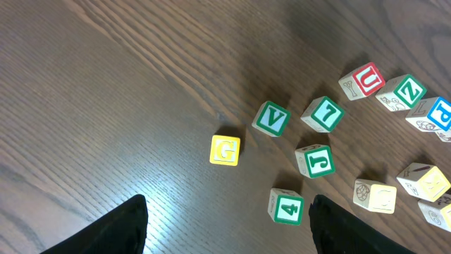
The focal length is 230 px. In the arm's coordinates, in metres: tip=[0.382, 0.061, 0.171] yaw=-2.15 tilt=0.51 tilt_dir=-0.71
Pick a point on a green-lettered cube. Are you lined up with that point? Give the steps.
Green-lettered cube: at (285, 205)
Spot straight below the gripper: (215, 166)
Error right in the picture ≈ 0.076 m
Error up in the picture ≈ -0.043 m
Picture right, in the arm's axes = (cos(yaw), sin(yaw)) = (cos(-2.15), sin(-2.15)) = (-0.547, -0.837)
Picture up, in the arm's axes = (-sin(yaw), cos(yaw)) = (0.837, -0.547)
Move = error right * picture right + error up * picture up = 0.076 * (-0.547, -0.837) + (-0.043) * (0.837, -0.547) = (-0.078, -0.040) m
New position = tip + move = (0.382, 0.061) + (-0.078, -0.040) = (0.304, 0.021) m
Length of the move = sqrt((-0.078)^2 + (-0.040)^2) = 0.088 m
Lined up (within 0.02 m)? 0.088 >= 0.02, so no
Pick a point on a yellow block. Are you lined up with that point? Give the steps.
Yellow block: at (224, 152)
Spot straight below the gripper: (215, 166)
Error right in the picture ≈ 0.009 m
Error up in the picture ≈ 0.014 m
Picture right, in the arm's axes = (cos(yaw), sin(yaw)) = (cos(-2.15), sin(-2.15)) = (-0.547, -0.837)
Picture up, in the arm's axes = (-sin(yaw), cos(yaw)) = (0.837, -0.547)
Move = error right * picture right + error up * picture up = 0.009 * (-0.547, -0.837) + 0.014 * (0.837, -0.547) = (0.007, -0.015) m
New position = tip + move = (0.382, 0.061) + (0.007, -0.015) = (0.389, 0.046) m
Length of the move = sqrt(0.007^2 + (-0.015)^2) = 0.017 m
Lined up (within 0.02 m)? 0.017 < 0.02, so yes
